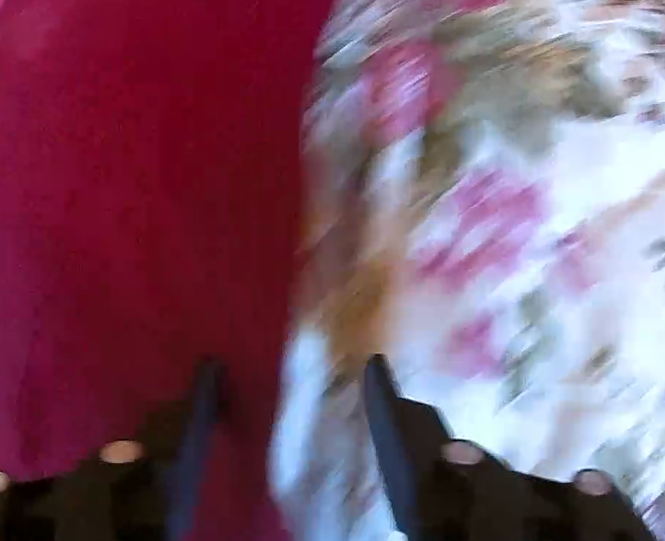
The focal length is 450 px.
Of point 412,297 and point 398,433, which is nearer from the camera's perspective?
point 398,433

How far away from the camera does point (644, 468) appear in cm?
11.4

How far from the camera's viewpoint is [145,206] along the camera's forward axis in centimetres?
17.9

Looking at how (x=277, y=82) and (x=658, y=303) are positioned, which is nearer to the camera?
(x=658, y=303)

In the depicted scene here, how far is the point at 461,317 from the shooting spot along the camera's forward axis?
0.486ft

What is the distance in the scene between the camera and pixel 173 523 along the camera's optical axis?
0.069 metres

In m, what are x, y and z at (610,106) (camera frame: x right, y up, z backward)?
(0.125, 0.070, -0.162)

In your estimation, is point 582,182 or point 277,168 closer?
point 582,182

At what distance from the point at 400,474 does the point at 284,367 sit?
76mm

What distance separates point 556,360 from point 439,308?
45 millimetres

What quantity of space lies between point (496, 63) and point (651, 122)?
0.078 m

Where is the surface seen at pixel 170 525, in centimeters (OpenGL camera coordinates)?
(-2.7, -4.4, -6.5)

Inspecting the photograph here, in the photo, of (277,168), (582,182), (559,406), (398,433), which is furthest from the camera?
(277,168)

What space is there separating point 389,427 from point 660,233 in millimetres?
132

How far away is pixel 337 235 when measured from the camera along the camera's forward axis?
16.8cm

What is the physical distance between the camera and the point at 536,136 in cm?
16.4

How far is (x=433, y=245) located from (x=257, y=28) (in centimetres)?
15.1

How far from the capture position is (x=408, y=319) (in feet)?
0.498

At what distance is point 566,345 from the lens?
0.137 meters

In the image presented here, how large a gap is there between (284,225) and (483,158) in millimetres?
82

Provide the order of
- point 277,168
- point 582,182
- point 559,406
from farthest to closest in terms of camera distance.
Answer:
point 277,168, point 582,182, point 559,406

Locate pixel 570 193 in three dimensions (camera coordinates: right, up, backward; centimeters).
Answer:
(9.1, 2.8, -15.3)

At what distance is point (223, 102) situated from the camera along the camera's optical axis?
0.196m
